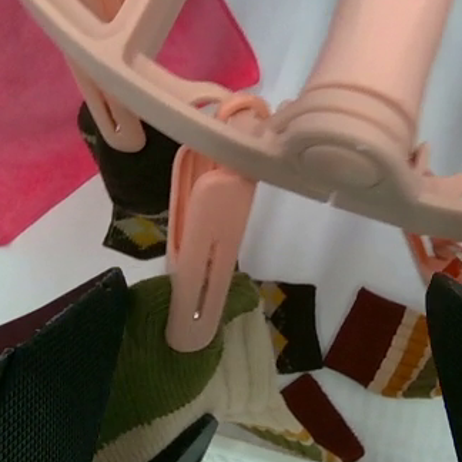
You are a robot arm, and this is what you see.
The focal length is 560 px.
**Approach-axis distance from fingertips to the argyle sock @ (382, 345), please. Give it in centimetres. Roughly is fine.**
12 centimetres or so.

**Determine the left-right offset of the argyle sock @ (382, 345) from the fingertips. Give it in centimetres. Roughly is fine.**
Just about 8 centimetres to the right.

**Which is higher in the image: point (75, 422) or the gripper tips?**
In the image, the gripper tips appear higher than point (75, 422).

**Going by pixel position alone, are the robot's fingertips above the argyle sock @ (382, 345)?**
Yes.

